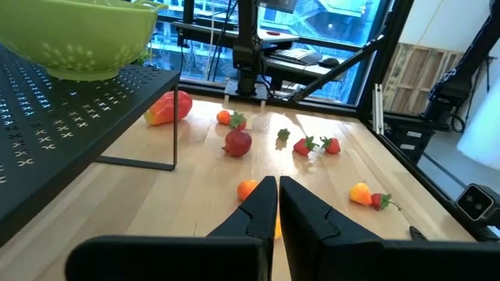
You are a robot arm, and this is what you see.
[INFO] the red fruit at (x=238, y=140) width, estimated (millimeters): 46
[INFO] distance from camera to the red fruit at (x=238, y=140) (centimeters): 44.8
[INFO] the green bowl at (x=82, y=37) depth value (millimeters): 198
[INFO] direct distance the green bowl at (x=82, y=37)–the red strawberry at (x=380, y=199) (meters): 0.415
